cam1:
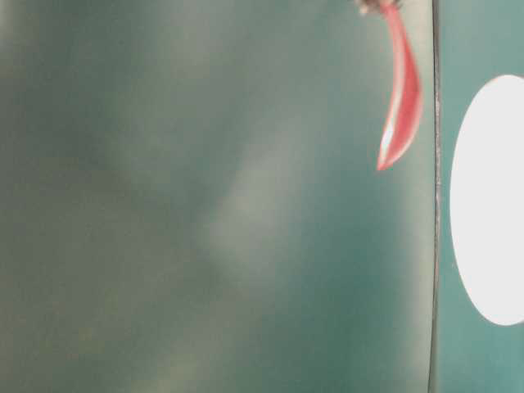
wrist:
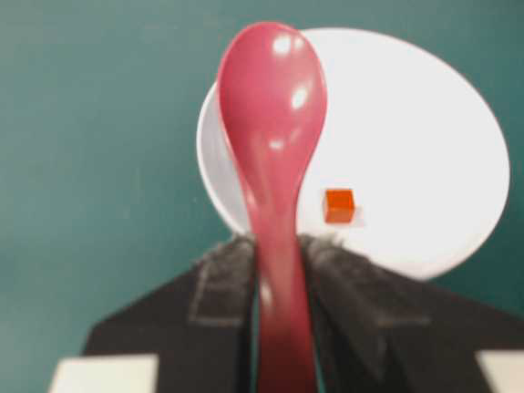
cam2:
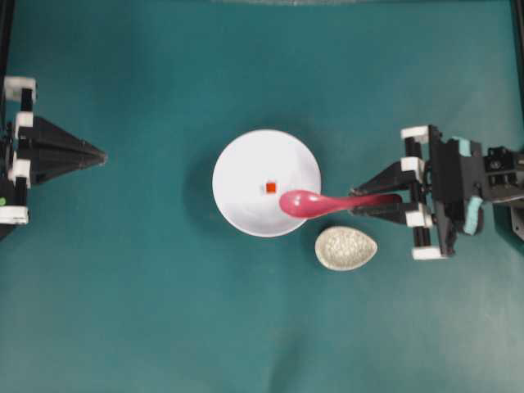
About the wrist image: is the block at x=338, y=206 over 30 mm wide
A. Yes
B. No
B. No

